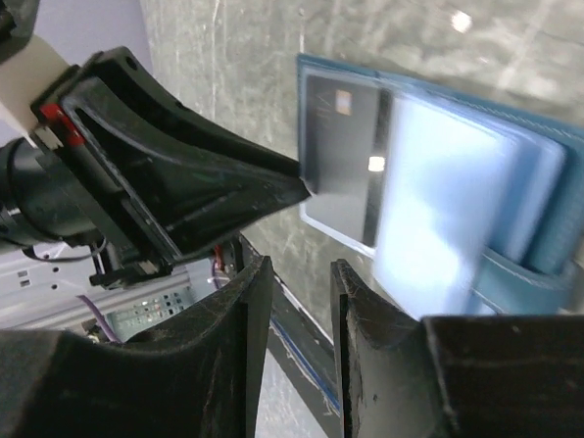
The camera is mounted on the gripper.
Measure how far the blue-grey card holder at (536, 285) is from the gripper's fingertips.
Around 7.9 cm
